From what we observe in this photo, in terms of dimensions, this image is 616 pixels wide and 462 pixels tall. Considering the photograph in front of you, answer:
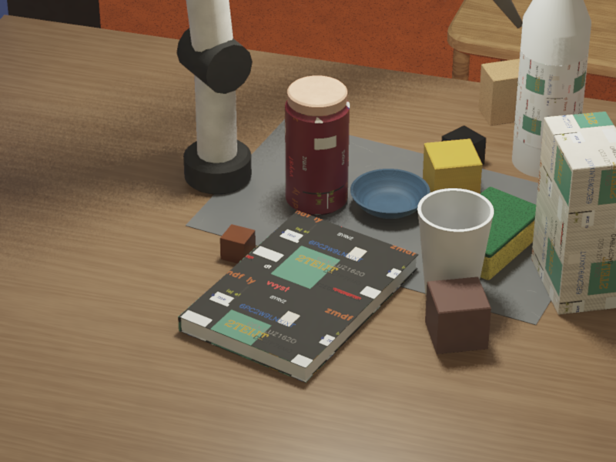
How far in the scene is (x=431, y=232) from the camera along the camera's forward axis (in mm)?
1845

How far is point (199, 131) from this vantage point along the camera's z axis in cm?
204.9

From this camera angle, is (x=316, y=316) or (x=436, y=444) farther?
(x=316, y=316)

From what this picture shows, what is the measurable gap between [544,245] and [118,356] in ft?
1.511

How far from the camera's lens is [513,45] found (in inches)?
116.15

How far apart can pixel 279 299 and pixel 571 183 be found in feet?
1.063

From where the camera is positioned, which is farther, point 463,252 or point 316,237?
point 316,237

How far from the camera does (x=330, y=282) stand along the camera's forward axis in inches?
74.93

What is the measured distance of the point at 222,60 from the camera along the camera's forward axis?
77.80 inches

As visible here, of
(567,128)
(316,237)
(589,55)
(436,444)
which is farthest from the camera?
(589,55)

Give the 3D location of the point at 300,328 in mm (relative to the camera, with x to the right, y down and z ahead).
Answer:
(-7, 99, 1840)

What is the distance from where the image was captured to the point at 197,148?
207.4cm

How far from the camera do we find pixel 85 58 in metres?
2.329

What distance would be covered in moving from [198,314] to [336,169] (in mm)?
256

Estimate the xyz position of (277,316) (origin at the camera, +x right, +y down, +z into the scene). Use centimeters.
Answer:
(-3.1, 8.7, 185.7)

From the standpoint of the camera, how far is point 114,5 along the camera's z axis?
13.214 feet

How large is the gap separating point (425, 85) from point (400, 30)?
168.2 cm
